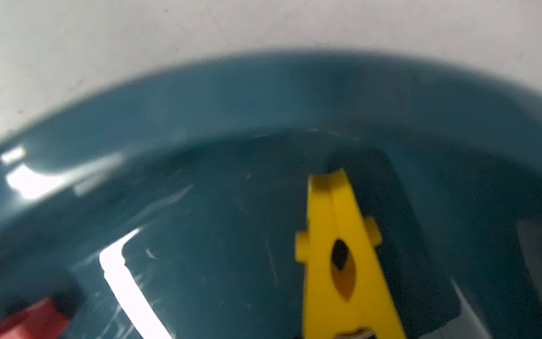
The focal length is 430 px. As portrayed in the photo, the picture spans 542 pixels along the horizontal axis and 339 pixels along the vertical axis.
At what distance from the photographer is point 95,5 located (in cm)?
9.2

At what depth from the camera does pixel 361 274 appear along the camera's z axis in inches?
3.44

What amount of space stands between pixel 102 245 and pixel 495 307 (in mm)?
89

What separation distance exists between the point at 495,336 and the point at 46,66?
0.374 ft

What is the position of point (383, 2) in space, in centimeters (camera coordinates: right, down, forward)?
(2.5, -3.4, 8.9)

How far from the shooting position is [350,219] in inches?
3.40

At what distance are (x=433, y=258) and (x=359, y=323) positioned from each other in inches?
0.90

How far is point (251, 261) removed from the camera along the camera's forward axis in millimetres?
99

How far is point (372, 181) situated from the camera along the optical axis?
0.09 m

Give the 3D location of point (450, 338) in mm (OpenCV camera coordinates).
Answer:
(42, 36, 99)

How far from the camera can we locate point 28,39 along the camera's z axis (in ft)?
0.31

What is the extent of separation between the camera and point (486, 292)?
98 millimetres

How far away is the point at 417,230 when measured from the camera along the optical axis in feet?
0.31

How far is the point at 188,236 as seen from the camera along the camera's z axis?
99 millimetres

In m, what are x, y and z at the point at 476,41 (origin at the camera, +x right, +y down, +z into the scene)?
(0.046, -0.027, 0.090)
